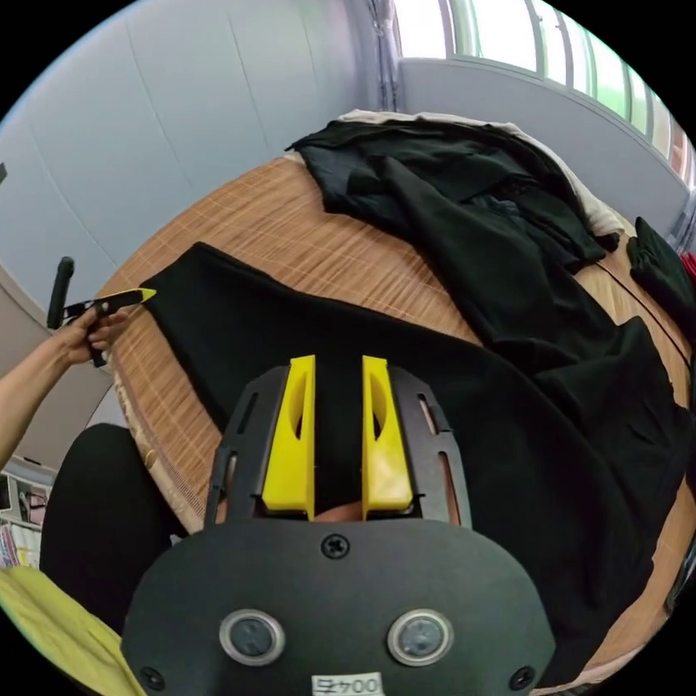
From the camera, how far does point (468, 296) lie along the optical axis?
25.0cm

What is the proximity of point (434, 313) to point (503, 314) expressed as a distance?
0.083 meters

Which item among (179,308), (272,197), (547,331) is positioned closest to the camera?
(547,331)

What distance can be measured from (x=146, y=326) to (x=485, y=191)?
67.2 centimetres

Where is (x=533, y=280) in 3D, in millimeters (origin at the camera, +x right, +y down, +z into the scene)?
(246, -95, 247)

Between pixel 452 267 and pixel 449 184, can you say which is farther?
pixel 449 184

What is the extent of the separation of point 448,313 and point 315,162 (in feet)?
1.991

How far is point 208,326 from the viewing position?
0.281 metres

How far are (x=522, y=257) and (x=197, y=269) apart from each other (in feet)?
1.697

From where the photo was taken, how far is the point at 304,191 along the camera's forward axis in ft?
1.637

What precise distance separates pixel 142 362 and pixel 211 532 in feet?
1.205

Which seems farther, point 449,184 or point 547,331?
point 449,184

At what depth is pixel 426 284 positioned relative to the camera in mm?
294

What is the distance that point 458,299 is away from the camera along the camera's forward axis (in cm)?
26.3

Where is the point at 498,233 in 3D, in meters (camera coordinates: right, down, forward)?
(0.214, -0.167, 0.273)

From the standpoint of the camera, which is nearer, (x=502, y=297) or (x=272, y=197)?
(x=502, y=297)

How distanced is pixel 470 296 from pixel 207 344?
32.8 cm

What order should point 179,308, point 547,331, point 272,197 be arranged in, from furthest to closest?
point 272,197, point 179,308, point 547,331

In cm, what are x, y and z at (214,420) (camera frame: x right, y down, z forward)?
(-14.4, 7.6, 21.7)

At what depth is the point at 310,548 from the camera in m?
0.040

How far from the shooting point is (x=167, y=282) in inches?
13.85

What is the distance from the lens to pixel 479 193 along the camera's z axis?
355 mm

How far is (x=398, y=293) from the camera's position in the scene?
0.289m
